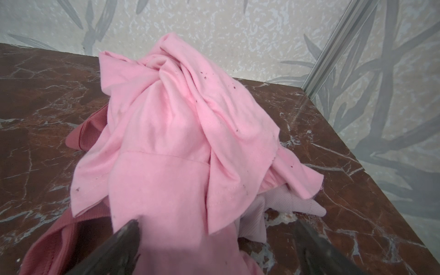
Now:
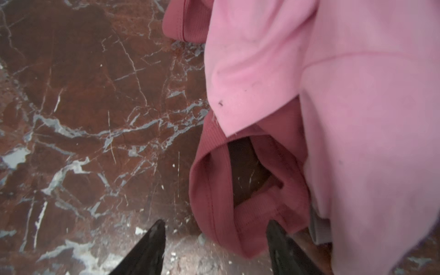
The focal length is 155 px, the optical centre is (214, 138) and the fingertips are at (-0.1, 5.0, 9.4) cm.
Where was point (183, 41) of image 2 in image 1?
[83, 150]
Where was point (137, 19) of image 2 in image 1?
[54, 137]
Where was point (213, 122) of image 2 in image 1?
[70, 207]
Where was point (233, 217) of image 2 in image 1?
out of view
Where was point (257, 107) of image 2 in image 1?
[102, 190]
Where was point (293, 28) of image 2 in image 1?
[119, 141]
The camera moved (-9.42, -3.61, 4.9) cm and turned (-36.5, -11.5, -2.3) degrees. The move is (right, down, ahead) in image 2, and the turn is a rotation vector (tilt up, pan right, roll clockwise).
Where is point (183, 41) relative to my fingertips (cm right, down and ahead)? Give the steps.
Same point in image 1: (83, 150)
Lens distortion: small
With the camera's turn undone = (83, 150) rotated by (36.5, 11.5, 2.3) degrees = (114, 42)
Shift in x = 114 - 183 = -69 px
Pixels from centre = 114 - 214 = -100 px
Depth = (focal length × move right - pixels from centre × move ahead) / shift = (155 × (-9.42) - (-100) × 4.9) / (-69) = (-1460.1 - (-490)) / (-69) = -970.1 / (-69) = 14.1 cm
Right of the camera ≈ -2.8 cm
Down from the camera ≈ -8.3 cm
From the fingertips = (right, down, depth) - fingertips = (-2.8, -8.3, 14.1) - (-0.1, 5.0, 9.4) = (-2.7, -13.3, 4.7) cm
Between the fingers? no
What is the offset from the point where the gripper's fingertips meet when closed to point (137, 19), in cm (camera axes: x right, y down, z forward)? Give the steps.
Same point in image 1: (54, 137)
Lens distortion: small
With the camera's turn undone = (54, 137) rotated by (36.5, 11.5, 2.3) degrees = (83, 26)
Shift in x = 83 - 137 = -54 px
Pixels from centre = 83 - 214 = -131 px
Depth = (focal length × move right - pixels from centre × move ahead) / shift = (155 × (-9.42) - (-131) × 4.9) / (-54) = (-1460.1 - (-641.9)) / (-54) = -818.2 / (-54) = 15.2 cm
Right of the camera ≈ -7.5 cm
Down from the camera ≈ -11.0 cm
From the fingertips = (right, down, depth) - fingertips = (-7.5, -11.0, 15.2) - (-0.1, 5.0, 9.4) = (-7.4, -16.0, 5.8) cm
Between the fingers? no
